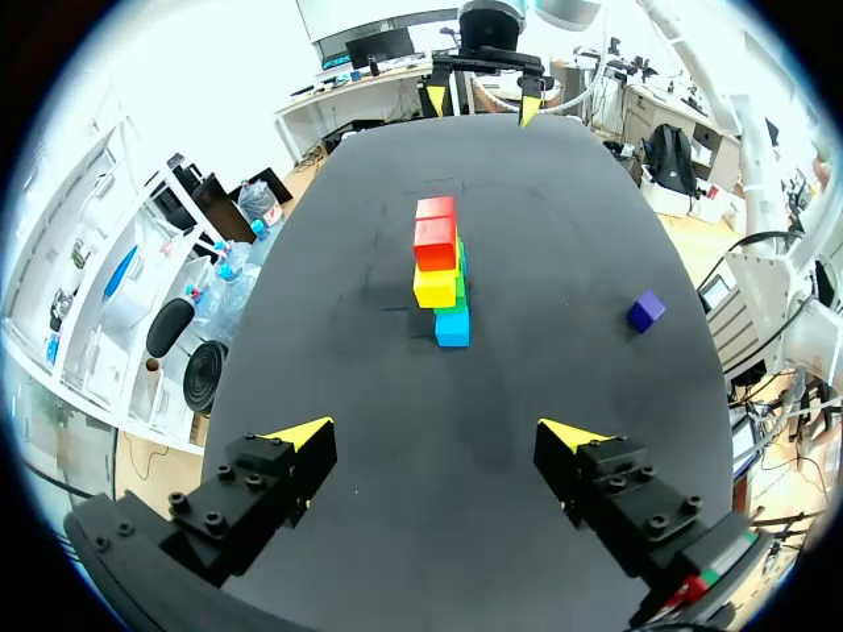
The red cube located at (435,244) width?
1. 0.031 m
2. 0.014 m
3. 0.021 m
1.
What is the Euclidean distance between the red cube located at (435,244) and the blue cube located at (452,325)?
1. 0.125 m
2. 0.089 m
3. 0.063 m
2.
Which has the larger depth value, the small purple cube located at (648,308) or the red cube located at (435,244)?
1. the small purple cube
2. the red cube
1.
